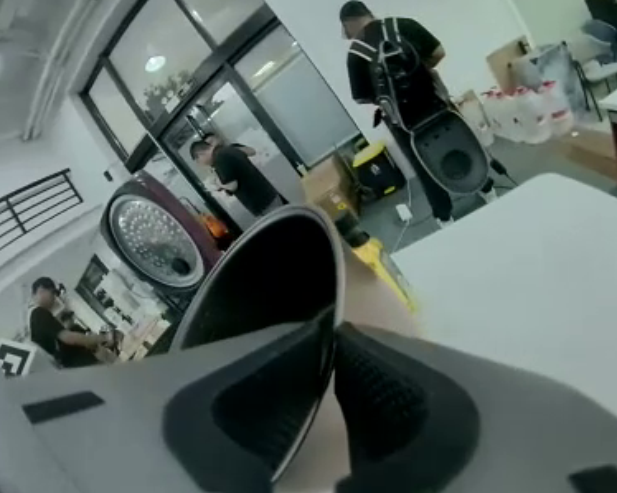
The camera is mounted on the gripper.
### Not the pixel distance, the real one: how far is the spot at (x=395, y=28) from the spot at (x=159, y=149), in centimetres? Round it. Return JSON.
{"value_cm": 389}

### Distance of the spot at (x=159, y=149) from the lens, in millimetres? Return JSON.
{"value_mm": 3530}

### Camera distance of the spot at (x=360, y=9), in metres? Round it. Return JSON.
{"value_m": 1.00}

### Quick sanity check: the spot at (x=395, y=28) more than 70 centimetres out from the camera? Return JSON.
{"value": true}

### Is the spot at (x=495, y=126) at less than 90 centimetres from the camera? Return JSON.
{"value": false}

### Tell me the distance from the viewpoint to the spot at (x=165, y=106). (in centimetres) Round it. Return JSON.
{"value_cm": 313}

